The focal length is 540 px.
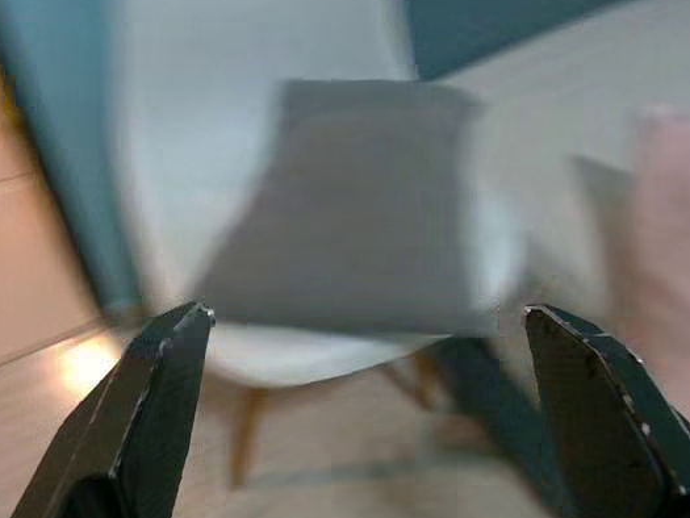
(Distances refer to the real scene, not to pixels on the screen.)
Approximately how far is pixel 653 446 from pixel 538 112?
0.91 meters

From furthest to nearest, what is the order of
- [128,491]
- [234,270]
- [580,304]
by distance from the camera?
[580,304]
[234,270]
[128,491]

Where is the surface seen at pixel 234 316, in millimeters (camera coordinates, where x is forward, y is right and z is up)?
(563, -113, -58)

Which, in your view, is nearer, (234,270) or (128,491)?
(128,491)

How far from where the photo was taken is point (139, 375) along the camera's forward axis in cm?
8.1

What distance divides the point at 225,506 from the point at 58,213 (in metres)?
0.53

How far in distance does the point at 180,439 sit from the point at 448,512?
0.89m

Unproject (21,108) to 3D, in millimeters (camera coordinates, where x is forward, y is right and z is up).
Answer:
(719, -424, 197)

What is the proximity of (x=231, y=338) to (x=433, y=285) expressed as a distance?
213 millimetres

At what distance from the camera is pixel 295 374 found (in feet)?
1.87

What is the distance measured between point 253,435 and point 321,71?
1.984 ft

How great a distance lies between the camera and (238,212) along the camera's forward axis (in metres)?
0.60

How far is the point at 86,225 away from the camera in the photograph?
869 mm

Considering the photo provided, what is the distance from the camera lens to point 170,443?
87mm

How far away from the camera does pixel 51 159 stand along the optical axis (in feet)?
2.54

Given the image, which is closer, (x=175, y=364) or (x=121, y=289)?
(x=175, y=364)

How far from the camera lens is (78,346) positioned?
104.8 centimetres

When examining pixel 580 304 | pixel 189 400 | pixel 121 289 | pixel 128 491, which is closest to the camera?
pixel 128 491

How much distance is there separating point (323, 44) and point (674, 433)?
78.9 cm

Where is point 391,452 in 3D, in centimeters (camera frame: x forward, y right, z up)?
(94.3, 7.5, -32.6)

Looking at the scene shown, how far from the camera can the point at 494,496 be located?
90.1cm

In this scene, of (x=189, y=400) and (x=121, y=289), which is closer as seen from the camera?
(x=189, y=400)

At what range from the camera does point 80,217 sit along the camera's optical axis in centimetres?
85.5
